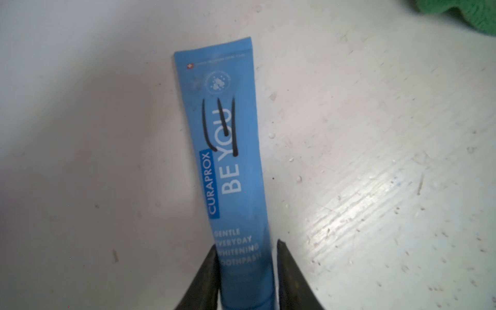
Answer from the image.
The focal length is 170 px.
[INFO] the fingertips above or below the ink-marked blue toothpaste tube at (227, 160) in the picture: Below.
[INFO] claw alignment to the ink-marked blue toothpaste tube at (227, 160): 0.01m to the left; 0.05m up.
